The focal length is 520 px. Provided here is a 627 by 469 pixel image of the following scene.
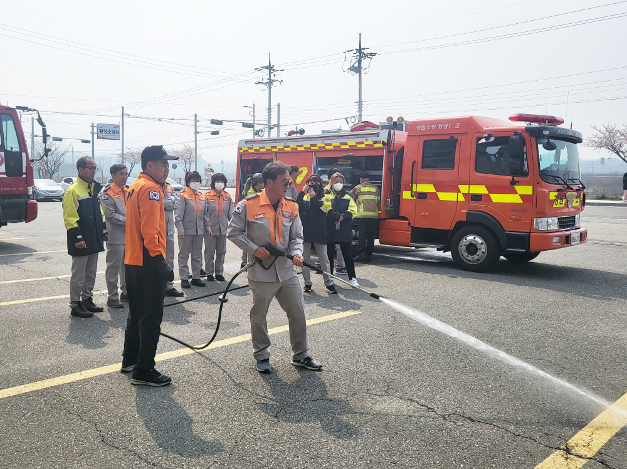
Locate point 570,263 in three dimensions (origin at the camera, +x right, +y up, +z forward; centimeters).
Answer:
(504, -56, 1016)

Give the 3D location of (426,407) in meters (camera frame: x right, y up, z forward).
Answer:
(0.82, -1.25, 3.73)

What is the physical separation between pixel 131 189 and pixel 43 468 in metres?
2.03

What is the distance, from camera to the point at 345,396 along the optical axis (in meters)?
3.91

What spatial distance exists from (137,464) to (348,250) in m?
5.41

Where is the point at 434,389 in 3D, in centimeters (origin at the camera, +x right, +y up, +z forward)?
(95, -121, 406)

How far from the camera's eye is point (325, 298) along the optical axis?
7250 mm

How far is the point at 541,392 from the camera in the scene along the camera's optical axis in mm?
4012

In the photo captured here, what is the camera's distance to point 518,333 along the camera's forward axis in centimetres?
554

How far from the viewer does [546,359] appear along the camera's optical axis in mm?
4770

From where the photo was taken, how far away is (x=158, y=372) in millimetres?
4270

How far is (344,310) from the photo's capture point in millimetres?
6535

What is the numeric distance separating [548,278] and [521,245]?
27.4 inches

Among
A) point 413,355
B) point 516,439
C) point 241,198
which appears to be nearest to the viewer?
point 516,439

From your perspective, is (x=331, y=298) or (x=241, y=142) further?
(x=241, y=142)

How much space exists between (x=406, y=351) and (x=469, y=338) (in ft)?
2.71

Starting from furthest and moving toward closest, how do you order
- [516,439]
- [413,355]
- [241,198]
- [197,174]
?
1. [241,198]
2. [197,174]
3. [413,355]
4. [516,439]

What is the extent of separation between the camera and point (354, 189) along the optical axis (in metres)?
10.3

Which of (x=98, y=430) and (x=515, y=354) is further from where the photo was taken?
(x=515, y=354)

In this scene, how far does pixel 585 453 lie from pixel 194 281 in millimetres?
6031

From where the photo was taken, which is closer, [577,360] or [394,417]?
[394,417]

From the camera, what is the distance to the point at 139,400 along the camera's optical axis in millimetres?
3822

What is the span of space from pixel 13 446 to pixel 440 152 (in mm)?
8231
